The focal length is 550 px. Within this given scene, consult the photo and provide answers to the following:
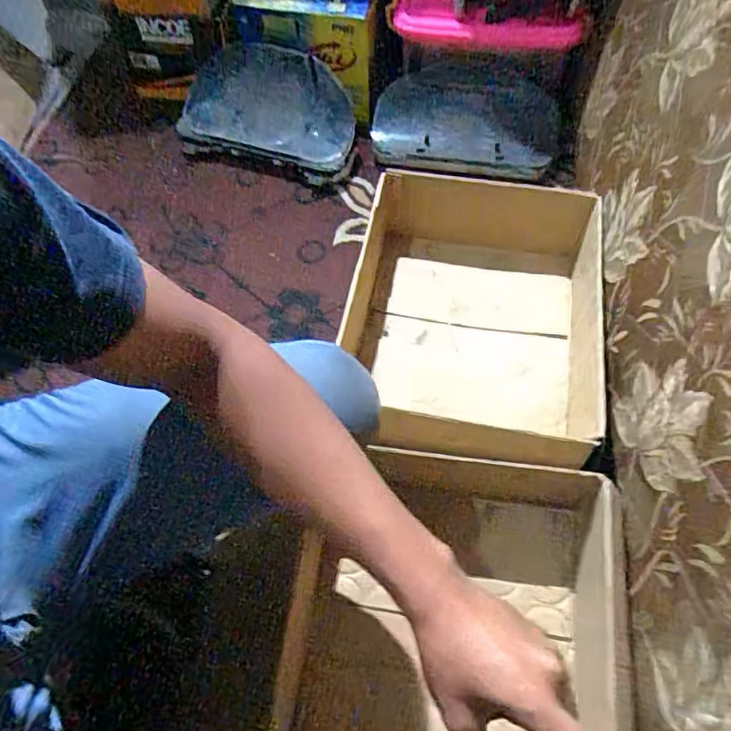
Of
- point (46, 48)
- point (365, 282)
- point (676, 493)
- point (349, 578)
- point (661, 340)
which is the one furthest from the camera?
point (46, 48)

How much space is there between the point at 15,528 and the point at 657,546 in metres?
0.635

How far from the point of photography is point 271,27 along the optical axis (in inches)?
39.69

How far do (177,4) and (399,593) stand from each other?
1.119 meters

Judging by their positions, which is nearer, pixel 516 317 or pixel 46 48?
pixel 516 317

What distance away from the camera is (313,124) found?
1082 mm

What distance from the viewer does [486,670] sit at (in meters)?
0.338

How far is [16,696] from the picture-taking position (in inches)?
17.07

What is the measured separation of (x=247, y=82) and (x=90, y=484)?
899 millimetres

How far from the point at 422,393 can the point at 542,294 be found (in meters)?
0.263

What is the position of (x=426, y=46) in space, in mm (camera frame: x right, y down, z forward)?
(107, -559, 957)

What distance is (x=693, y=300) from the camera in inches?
23.40

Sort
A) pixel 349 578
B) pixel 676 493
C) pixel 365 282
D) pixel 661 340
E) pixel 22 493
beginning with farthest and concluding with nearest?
1. pixel 365 282
2. pixel 349 578
3. pixel 661 340
4. pixel 676 493
5. pixel 22 493

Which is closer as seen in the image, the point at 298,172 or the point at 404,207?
the point at 404,207

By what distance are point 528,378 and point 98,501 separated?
0.638 metres

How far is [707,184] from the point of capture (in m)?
0.608

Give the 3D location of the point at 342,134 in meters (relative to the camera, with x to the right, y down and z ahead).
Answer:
(-0.046, -0.460, 1.088)

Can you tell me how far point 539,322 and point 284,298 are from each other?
19.04 inches

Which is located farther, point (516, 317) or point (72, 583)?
point (516, 317)

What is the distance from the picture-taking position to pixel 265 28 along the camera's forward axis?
39.93 inches

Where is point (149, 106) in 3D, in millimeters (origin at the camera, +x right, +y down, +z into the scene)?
(-458, -549, 1161)

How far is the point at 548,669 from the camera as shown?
34.2 cm

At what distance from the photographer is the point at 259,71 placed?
3.462 feet
